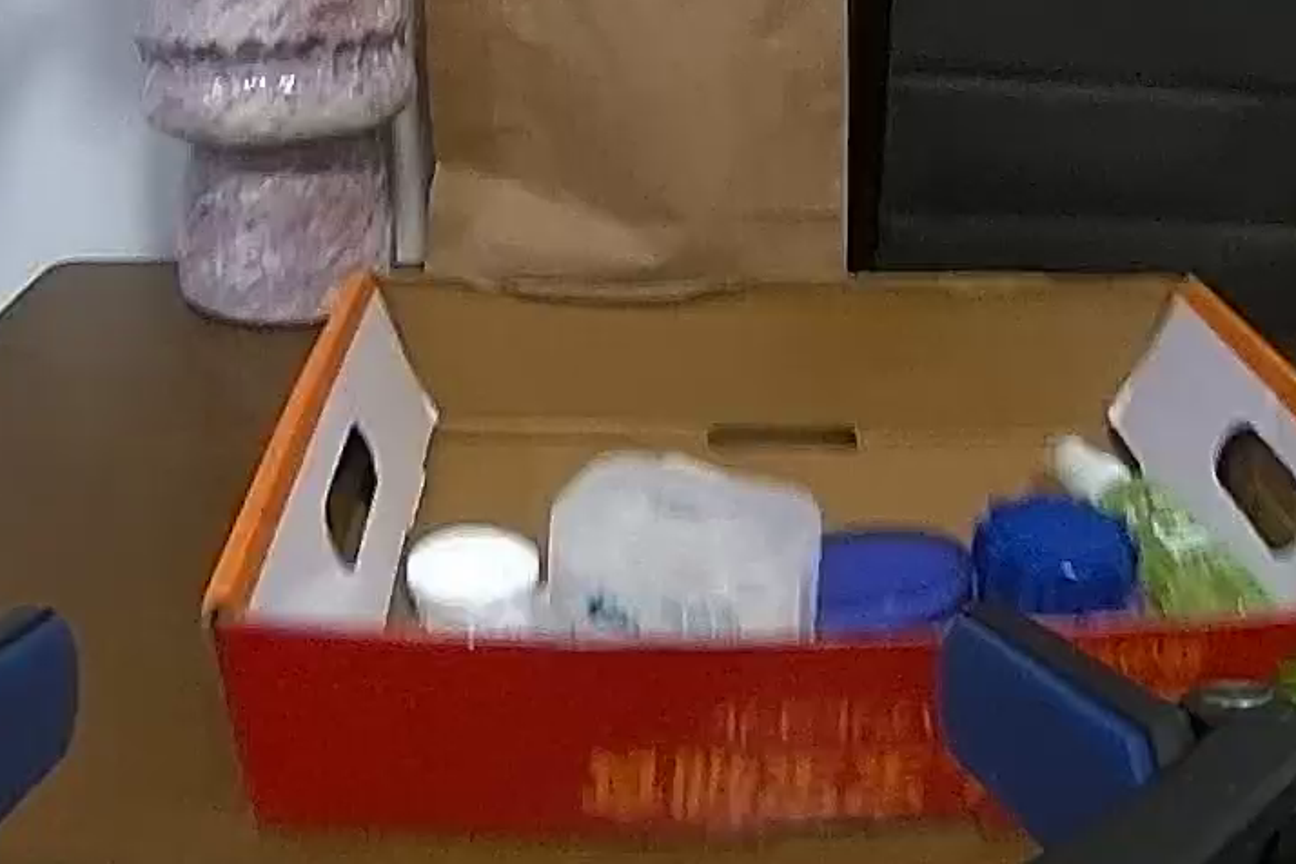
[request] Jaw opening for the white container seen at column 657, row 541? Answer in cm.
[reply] 6.5 cm
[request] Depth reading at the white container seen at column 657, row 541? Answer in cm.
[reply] 32.0 cm
